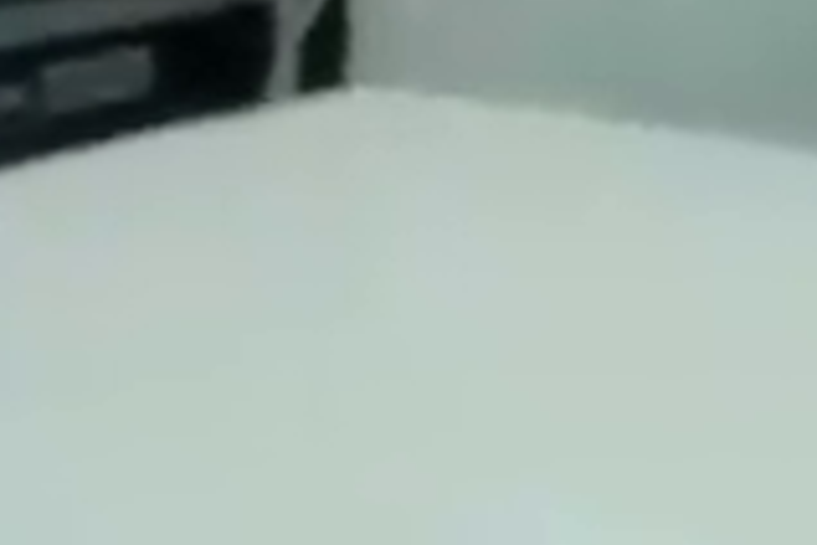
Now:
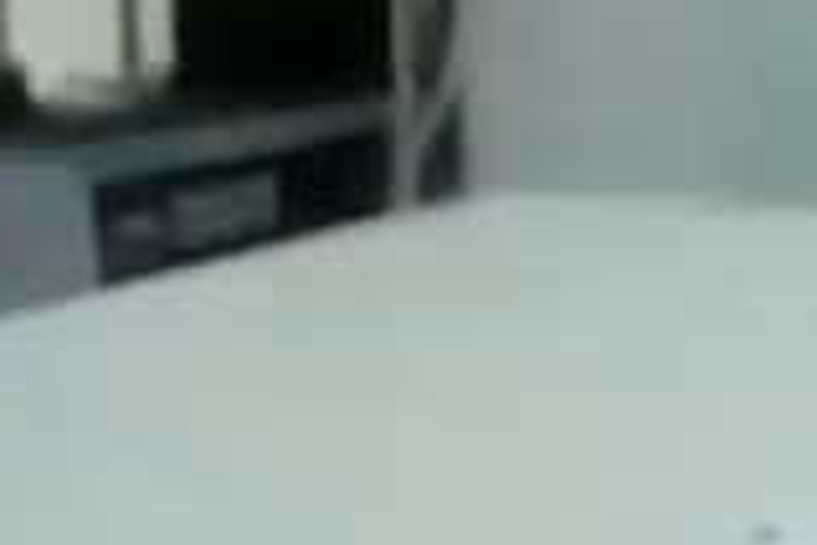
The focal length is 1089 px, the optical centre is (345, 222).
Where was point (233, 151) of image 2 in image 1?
[111, 23]
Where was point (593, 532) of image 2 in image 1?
out of view
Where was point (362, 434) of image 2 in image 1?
[158, 395]
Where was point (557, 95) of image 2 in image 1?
out of view
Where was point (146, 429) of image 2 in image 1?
out of view
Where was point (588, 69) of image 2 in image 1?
out of view
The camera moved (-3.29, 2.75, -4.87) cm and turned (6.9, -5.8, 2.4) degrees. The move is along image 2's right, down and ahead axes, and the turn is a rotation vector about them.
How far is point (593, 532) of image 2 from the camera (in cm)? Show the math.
Match in image 1: out of view, so can't triangulate
Depth by eye ≈ 33.8 cm
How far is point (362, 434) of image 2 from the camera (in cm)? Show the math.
Match in image 1: (158, 395)
Lens distortion: small
Corrected for the turn = (158, 395) rotated by (-6.9, 5.8, -2.4) degrees = (277, 535)
Disparity in y = 535 - 434 = 101 px
Pixels from centre = 535 - 222 = 313 px
Depth = (focal length · move down - pixels from centre · move ahead) / disparity = (1089 · 2.75 - 313 · (-4.87)) / 101 = (2994.75 - (-1524.31)) / 101 = 4519.06 / 101 = 44.7 cm
